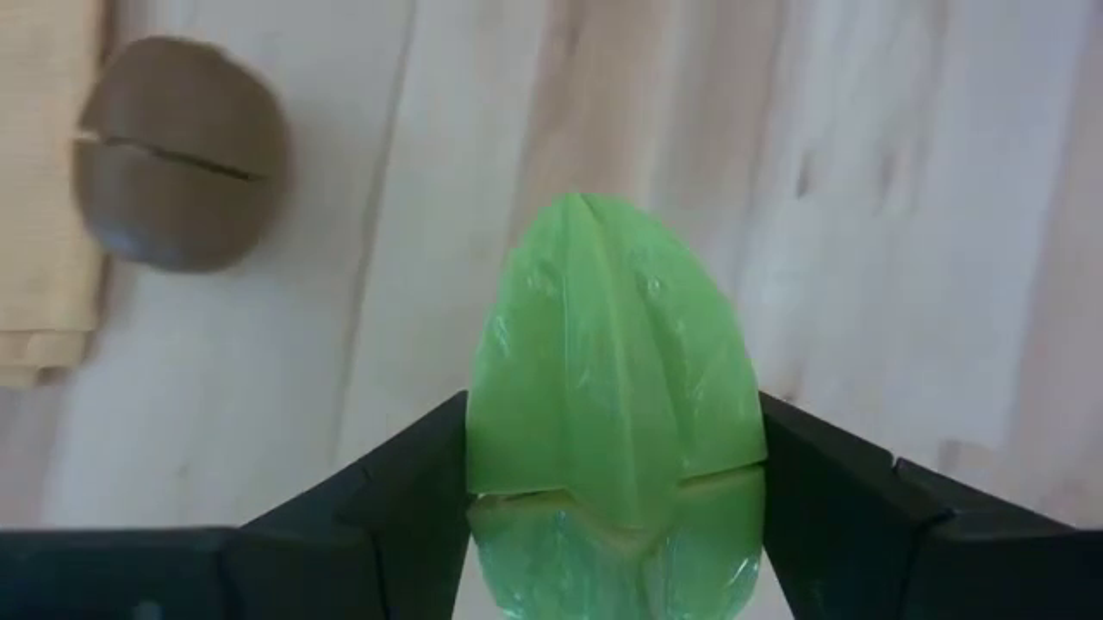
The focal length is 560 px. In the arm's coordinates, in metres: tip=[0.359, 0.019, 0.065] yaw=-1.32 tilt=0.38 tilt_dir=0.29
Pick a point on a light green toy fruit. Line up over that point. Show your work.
Light green toy fruit: pixel (617, 441)
Going straight down, the gripper lands at: (607, 409)
Error right in the image ≈ 0.000 m
Error up in the image ≈ -0.001 m
Image right, in the arm's axes = (cos(yaw), sin(yaw)) = (cos(-1.32), sin(-1.32)) = (0.248, -0.969)
Image up, in the arm's axes = (-sin(yaw), cos(yaw)) = (0.969, 0.248)
Move = error right × image right + error up × image up = 0.000 × (0.248, -0.969) + (-0.001) × (0.969, 0.248) = (-0.001, 0.000) m
Target = tip + move = (0.359, 0.019) + (-0.001, 0.000) = (0.358, 0.019) m
Length of the move = √((-0.001)² + 0.000²) = 0.001 m
Lined up to begin with (within 0.02 m)? 0.001 < 0.02, so yes
